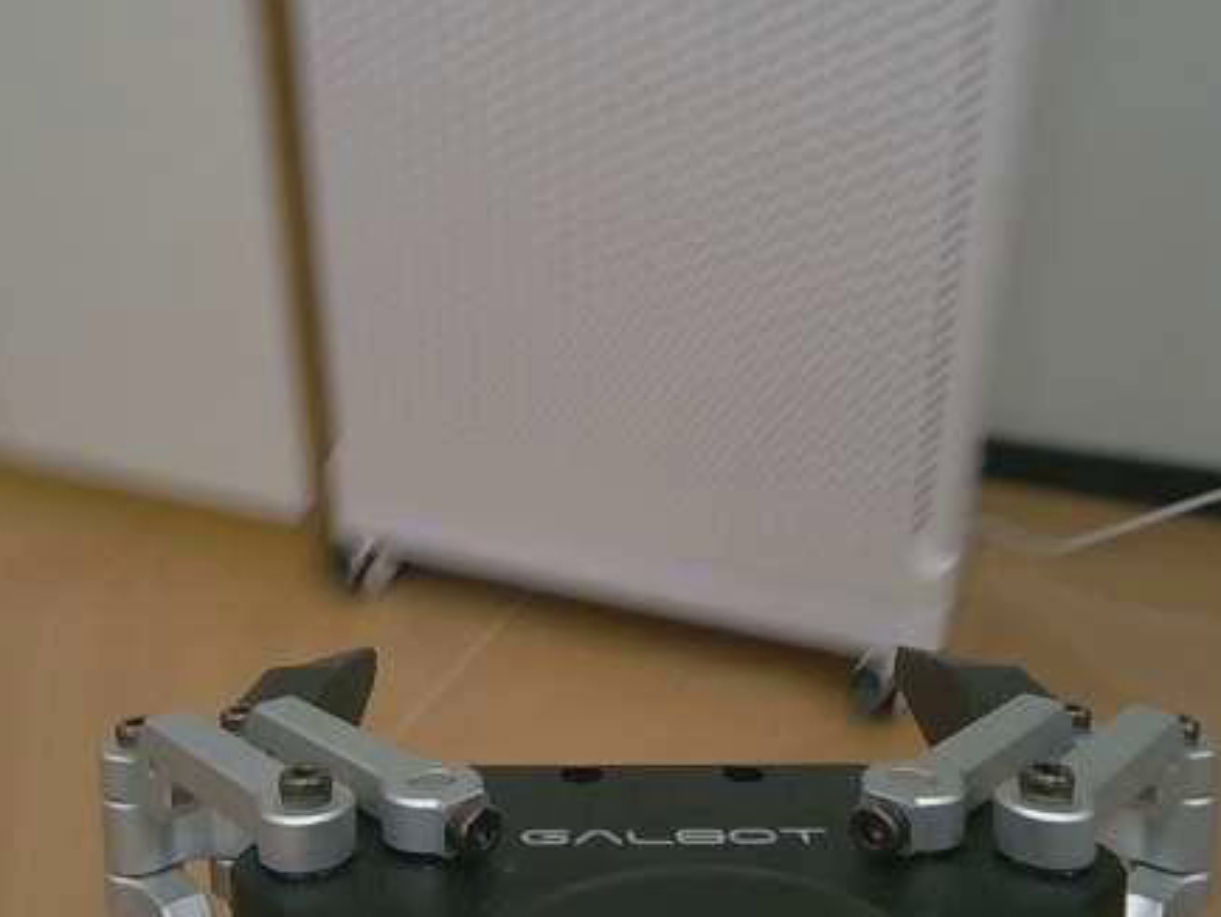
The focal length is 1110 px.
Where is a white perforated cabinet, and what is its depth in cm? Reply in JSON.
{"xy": [648, 147], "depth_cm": 74.1}
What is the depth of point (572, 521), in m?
0.871
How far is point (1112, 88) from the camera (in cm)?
99.6
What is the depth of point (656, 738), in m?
0.833
